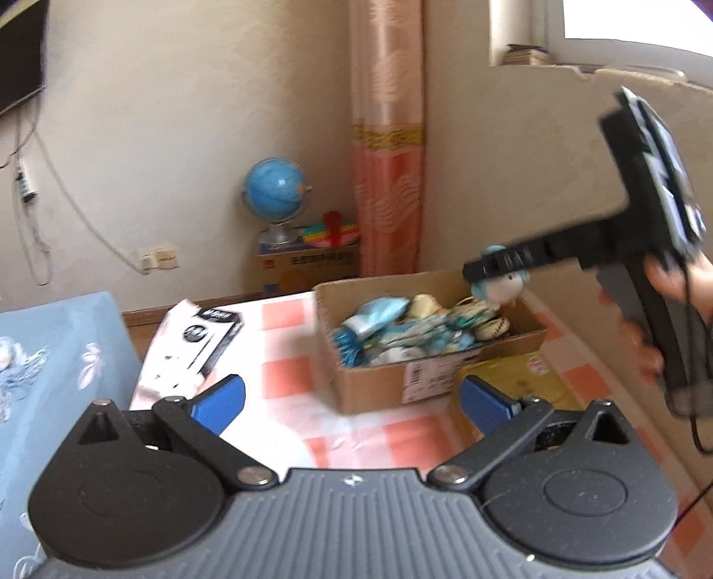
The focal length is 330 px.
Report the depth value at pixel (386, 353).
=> 0.315 meters.
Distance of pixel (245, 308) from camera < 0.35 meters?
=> No.
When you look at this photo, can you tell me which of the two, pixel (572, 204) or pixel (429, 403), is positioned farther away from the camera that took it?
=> Pixel (572, 204).
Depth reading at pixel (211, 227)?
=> 1.159 meters.
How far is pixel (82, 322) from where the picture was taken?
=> 0.571 meters.
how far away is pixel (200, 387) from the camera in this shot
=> 0.338 meters.
